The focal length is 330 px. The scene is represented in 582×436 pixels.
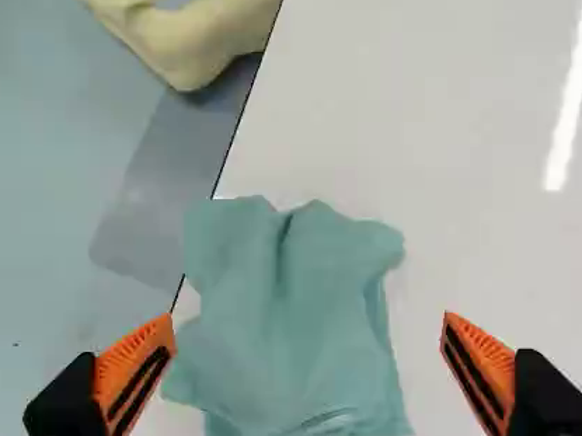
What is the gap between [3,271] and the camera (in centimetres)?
109.7

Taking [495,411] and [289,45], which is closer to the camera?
[495,411]

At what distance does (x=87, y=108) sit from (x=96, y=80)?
0.367ft

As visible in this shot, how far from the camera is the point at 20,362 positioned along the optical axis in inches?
40.08

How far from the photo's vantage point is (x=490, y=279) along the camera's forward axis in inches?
11.41

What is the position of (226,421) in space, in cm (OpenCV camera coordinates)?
(-4.8, 15.3, 24.1)

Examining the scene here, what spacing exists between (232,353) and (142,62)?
52.10 inches

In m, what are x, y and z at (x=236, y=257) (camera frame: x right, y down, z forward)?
(-0.041, 0.030, 0.257)

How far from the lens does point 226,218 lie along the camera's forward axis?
0.281m

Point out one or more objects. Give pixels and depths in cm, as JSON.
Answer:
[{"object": "white table", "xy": [446, 80], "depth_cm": 34.6}, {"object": "green towel", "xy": [289, 346], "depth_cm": 23.3}]

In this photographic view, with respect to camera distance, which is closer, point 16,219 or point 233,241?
point 233,241

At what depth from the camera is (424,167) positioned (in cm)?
32.2

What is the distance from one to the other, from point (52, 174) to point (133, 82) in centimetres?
42.7

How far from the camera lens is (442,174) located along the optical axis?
12.56 inches

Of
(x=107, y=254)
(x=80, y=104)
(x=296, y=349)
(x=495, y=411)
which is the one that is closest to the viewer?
(x=495, y=411)

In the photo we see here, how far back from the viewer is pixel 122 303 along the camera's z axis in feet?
3.450

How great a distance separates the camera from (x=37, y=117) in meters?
1.238

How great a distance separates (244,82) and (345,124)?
3.271 ft
